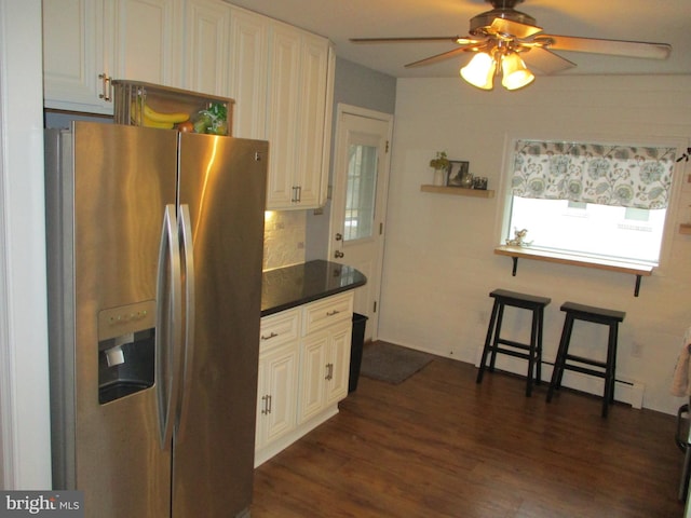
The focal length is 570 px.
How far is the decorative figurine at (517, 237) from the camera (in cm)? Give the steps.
Endpoints: (505, 239), (533, 239)
Real size ~ 23.6 cm
Size in the image = 533 - 505 = 28 px
Distance from the camera = focal length * real size / size in the image = 570 * 23.6 / 28 = 480.4 cm
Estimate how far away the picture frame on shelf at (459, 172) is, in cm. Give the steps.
Endpoints: (457, 160), (457, 187)
Real size ~ 23.5 cm
Size in the image = 187 - 160 = 27 px
Distance from the camera = focal length * real size / size in the image = 570 * 23.5 / 27 = 496.1 cm
